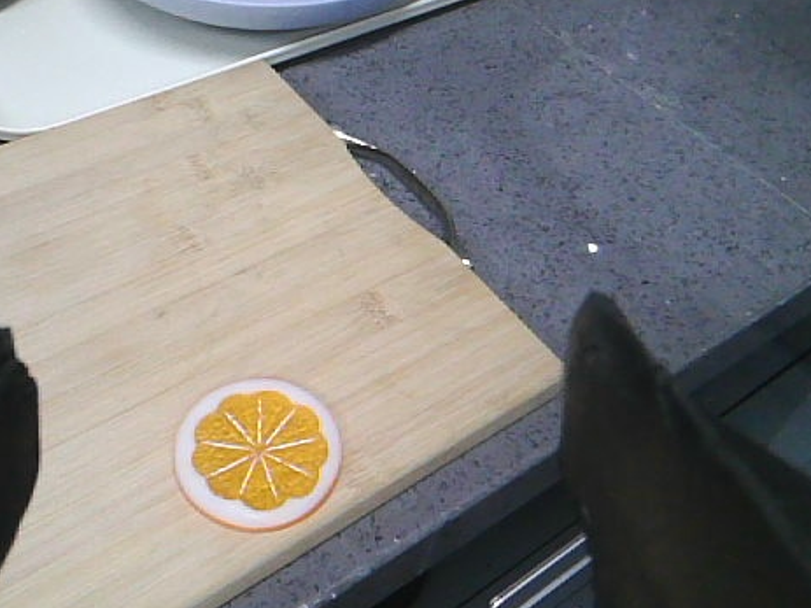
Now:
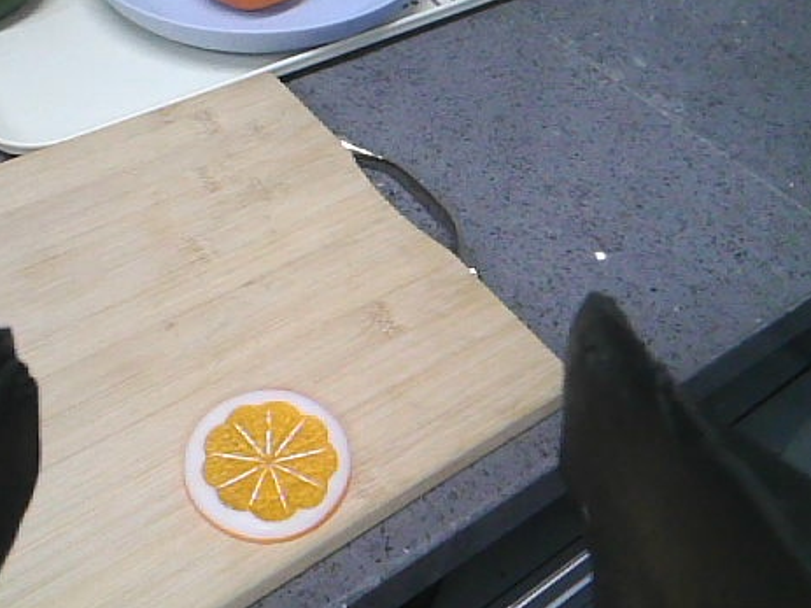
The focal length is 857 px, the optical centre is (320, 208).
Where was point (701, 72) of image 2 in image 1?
[694, 66]
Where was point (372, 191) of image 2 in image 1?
[365, 181]
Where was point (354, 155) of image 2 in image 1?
[347, 144]
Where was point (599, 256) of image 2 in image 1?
[592, 248]
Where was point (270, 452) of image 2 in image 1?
[261, 441]
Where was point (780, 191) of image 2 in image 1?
[771, 186]
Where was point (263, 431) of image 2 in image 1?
[254, 420]
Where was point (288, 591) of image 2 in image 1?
[277, 580]
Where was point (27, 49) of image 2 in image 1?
[17, 34]
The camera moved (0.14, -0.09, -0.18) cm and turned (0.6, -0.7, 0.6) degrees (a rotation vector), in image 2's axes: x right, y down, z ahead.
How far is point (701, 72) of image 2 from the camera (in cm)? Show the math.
Same point in image 1: (694, 66)
Lens distortion: small
Corrected for the turn = (694, 66) rotated by (-0.6, 0.7, -0.6) degrees = (704, 70)
Shift in x = 704 − 701 = 3 px, too small to triangulate
Depth ≈ 50.1 cm
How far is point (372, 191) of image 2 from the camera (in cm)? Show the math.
Same point in image 1: (365, 181)
Lens distortion: small
Corrected for the turn = (365, 181) rotated by (-0.6, 0.7, -0.6) degrees = (375, 189)
Shift in x = 375 − 372 = 3 px, too small to triangulate
Depth ≈ 40.5 cm
